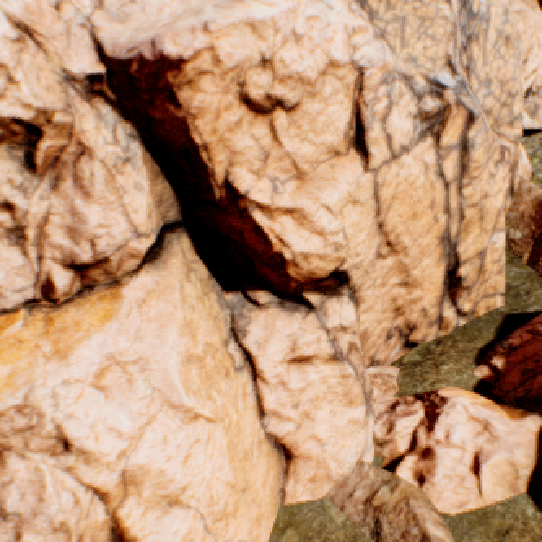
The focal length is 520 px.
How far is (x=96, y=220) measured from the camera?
17.2 metres

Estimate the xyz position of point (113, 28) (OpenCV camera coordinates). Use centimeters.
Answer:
(-498, -787, 1976)

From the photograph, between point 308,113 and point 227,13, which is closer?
point 227,13

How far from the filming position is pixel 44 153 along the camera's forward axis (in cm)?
1665

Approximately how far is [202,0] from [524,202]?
2249cm

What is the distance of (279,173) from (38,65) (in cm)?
730

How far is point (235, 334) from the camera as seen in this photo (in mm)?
19715

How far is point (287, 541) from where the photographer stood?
1669cm

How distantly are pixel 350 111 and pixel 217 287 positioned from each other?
25.8ft

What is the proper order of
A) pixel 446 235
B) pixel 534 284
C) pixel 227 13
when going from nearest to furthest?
pixel 227 13 → pixel 446 235 → pixel 534 284

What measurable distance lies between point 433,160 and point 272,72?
23.5 ft

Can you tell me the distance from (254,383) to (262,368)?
647mm

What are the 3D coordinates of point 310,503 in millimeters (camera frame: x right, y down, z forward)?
(1412, 8438, 17954)

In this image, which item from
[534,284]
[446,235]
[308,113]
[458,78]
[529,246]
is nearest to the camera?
[308,113]

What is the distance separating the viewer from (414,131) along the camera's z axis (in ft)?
63.0

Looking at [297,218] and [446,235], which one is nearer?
[297,218]

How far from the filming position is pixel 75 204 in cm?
1710

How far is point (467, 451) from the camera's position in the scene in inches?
716

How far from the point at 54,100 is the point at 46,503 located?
11.3 m

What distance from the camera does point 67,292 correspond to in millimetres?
17296

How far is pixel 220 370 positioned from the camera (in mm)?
18224

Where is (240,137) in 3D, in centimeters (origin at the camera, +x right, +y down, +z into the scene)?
(-81, -406, 1744)
